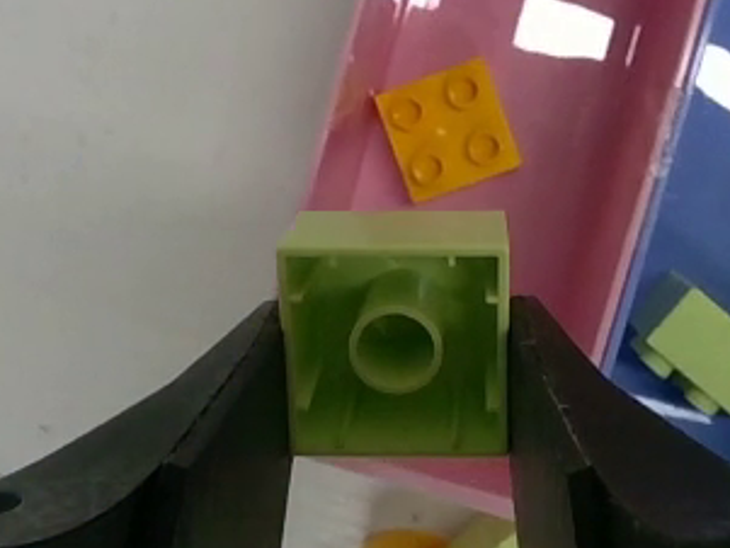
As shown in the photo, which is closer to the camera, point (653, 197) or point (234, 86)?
point (653, 197)

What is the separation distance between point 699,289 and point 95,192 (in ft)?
0.580

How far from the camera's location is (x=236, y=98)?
28.4cm

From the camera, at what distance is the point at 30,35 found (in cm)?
29.0

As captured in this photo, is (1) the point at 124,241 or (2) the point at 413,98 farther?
(1) the point at 124,241

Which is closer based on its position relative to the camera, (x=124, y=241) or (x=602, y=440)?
(x=602, y=440)

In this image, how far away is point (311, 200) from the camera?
214mm

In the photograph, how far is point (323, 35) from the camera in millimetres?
279

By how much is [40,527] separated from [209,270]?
0.734 ft

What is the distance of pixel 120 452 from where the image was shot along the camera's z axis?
3.59 inches

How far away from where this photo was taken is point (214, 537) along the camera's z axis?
94 millimetres

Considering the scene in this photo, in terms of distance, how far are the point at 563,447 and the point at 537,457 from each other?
0.014 m

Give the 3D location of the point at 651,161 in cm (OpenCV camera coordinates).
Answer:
(6.2, -2.4, 20.2)

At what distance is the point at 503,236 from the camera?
0.132 metres

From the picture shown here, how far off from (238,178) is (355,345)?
0.544 feet

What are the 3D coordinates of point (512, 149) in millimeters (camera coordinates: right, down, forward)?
(40, -34, 254)

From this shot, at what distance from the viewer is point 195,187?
0.289m
